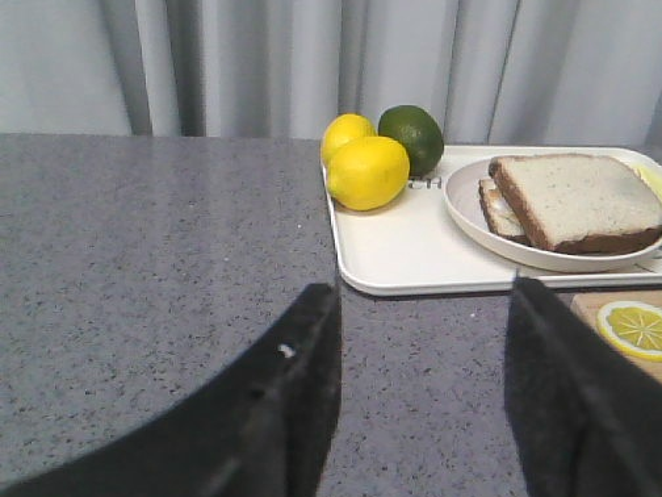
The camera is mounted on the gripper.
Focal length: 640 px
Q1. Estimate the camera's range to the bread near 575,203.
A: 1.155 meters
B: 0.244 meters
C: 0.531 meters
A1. C: 0.531 meters

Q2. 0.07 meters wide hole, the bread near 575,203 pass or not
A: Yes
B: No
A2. B: No

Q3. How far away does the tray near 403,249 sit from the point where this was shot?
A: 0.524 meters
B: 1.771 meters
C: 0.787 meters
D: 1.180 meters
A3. A: 0.524 meters

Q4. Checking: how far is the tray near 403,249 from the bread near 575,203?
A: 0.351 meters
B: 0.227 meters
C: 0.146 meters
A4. C: 0.146 meters

